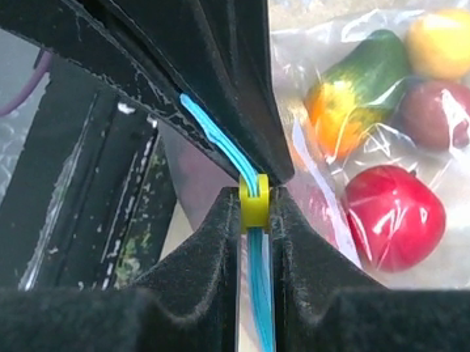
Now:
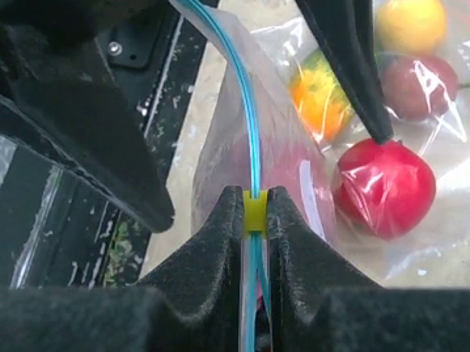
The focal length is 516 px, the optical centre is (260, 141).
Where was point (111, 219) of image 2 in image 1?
[119, 238]
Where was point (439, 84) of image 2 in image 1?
[464, 117]
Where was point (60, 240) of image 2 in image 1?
[66, 258]
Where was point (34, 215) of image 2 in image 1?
[39, 231]
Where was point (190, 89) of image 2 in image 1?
hidden
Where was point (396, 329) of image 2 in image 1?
on the gripper
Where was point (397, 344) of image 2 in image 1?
on the gripper
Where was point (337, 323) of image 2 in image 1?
on the gripper
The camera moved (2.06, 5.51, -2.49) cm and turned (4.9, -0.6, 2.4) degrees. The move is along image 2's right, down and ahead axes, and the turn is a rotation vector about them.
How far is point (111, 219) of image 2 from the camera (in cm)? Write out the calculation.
In image 1: (119, 238)
Lens distortion: small
Without the rotation = (119, 238) rotated by (-4.9, 0.6, -2.4) degrees = (127, 290)
Parallax in y = 290 - 219 = 71 px
Pixels from centre = 290 - 141 = 149 px
Depth = (focal length × move down - pixels from centre × move ahead) / parallax = (516 × 5.51 - 149 × (-2.49)) / 71 = (2843.16 - (-371.01)) / 71 = 3214.17 / 71 = 45.3 cm
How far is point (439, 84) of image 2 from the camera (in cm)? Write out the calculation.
In image 1: (464, 117)
Lens distortion: small
Without the rotation = (464, 117) rotated by (-4.9, 0.6, -2.4) degrees = (470, 152)
Parallax in y = 152 - 84 = 68 px
Pixels from centre = 152 - 141 = 11 px
Depth = (focal length × move down - pixels from centre × move ahead) / parallax = (516 × 5.51 - 11 × (-2.49)) / 68 = (2843.16 - (-27.39)) / 68 = 2870.55 / 68 = 42.2 cm
